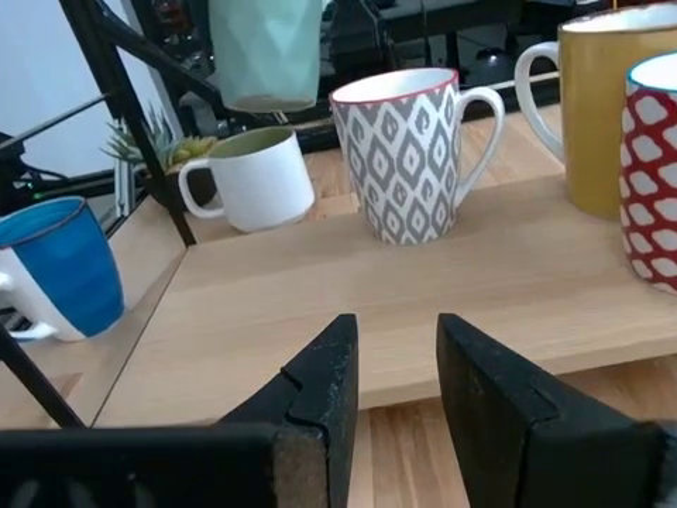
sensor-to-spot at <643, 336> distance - 0.210 m
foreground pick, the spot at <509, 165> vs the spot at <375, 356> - the spot at <375, 356>
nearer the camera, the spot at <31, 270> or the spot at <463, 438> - the spot at <463, 438>
